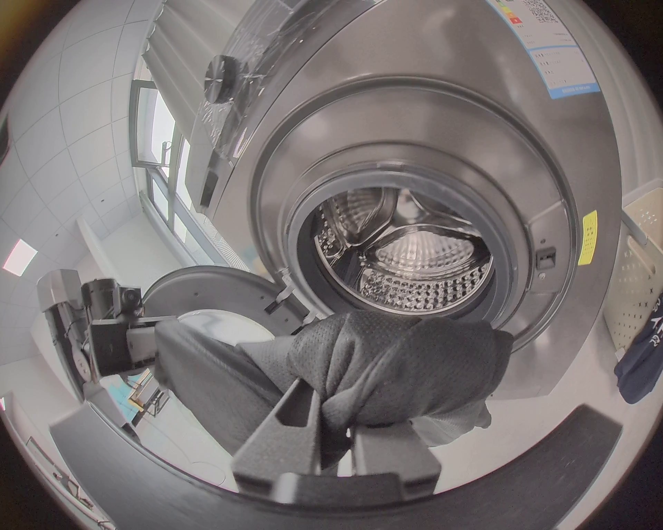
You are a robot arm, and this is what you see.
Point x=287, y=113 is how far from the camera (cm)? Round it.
14 centimeters or so.
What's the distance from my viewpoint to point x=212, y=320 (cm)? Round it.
I'd say 30 centimeters.
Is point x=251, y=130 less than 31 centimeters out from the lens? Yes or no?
yes
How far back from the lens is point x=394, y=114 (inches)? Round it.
It's about 4 inches away.
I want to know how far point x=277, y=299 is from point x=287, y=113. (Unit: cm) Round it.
Roughly 30 centimeters.
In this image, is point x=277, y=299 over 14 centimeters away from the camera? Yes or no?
yes
